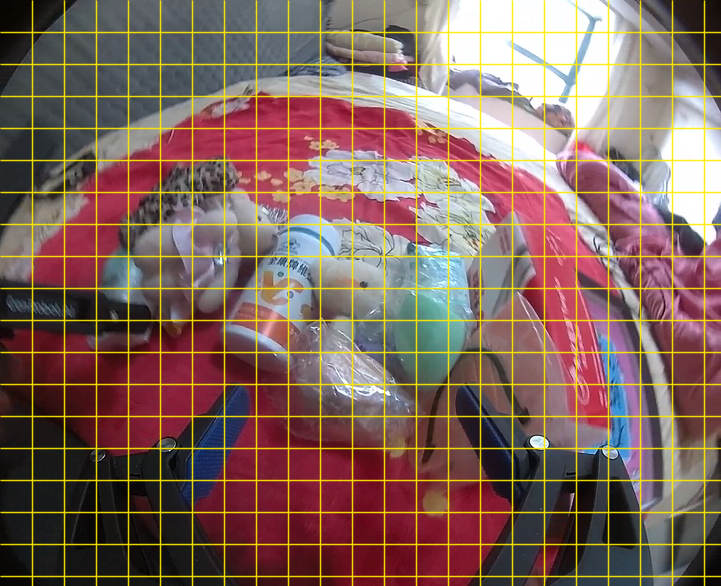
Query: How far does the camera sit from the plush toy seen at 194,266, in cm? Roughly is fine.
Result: 14 cm
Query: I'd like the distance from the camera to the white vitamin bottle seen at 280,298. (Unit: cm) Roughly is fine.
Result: 16 cm
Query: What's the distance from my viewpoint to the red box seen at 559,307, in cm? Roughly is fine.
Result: 14 cm
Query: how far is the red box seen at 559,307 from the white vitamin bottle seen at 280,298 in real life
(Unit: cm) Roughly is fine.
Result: 17 cm
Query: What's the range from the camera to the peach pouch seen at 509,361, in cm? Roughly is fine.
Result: 12 cm
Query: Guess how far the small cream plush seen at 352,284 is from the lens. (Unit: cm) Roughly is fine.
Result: 17 cm
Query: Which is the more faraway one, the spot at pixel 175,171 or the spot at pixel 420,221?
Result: the spot at pixel 420,221
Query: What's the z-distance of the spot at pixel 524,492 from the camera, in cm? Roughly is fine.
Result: 5 cm
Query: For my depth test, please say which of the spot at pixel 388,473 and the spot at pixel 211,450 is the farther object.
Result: the spot at pixel 388,473
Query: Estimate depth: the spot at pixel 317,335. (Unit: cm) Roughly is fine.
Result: 13 cm
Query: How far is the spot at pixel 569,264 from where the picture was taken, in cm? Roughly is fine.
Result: 18 cm
